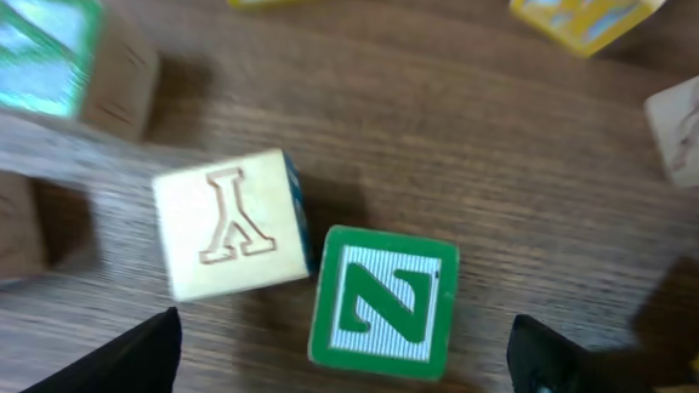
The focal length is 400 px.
Point to a pale cube, then give the depth in meters. If it isn't there, say 'None'.
=> (694, 110), 0.107 meters
